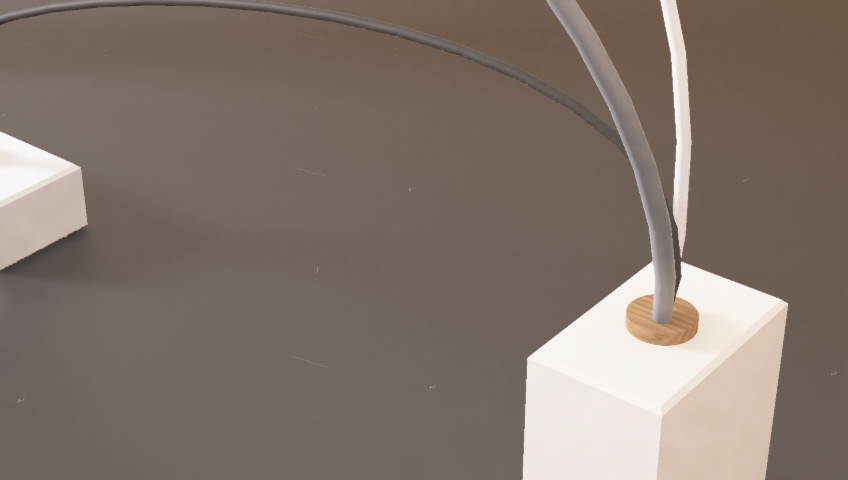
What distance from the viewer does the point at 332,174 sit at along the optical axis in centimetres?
88.8

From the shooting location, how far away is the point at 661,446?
55.8 centimetres

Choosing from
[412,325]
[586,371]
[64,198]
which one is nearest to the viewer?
[586,371]

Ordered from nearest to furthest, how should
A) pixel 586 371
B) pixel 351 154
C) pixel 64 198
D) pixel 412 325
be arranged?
pixel 586 371
pixel 412 325
pixel 64 198
pixel 351 154

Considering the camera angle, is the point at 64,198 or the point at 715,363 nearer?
the point at 715,363

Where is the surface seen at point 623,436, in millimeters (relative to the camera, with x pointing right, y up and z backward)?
(66, -65, -565)

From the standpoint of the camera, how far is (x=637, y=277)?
24.36 inches

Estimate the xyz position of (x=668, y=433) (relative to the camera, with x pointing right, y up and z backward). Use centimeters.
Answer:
(8.0, -6.3, -55.9)

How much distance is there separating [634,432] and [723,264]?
0.267m

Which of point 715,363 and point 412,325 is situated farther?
point 412,325

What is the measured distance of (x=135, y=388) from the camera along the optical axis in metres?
0.725

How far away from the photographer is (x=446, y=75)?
0.991 m

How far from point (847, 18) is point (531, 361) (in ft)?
1.856

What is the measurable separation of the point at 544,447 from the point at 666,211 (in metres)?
0.106

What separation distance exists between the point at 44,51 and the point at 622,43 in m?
0.347

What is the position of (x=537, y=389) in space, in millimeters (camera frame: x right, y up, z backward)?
(39, -51, -581)

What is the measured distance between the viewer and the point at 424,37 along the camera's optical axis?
60.1 centimetres

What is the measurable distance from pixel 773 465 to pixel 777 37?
0.424 meters

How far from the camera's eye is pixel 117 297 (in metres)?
0.786

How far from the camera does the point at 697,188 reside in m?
0.876

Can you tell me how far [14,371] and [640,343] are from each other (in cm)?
29.4

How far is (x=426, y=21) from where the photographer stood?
3.472ft
